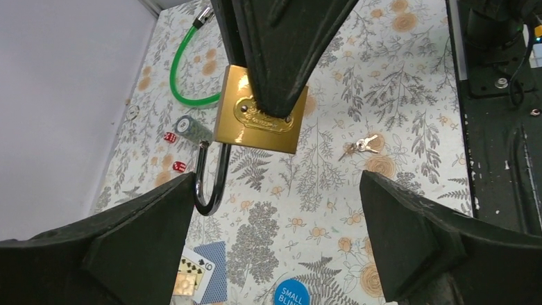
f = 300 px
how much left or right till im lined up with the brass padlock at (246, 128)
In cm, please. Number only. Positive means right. -1.2
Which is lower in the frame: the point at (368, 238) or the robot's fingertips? the point at (368, 238)
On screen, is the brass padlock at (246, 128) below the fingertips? no
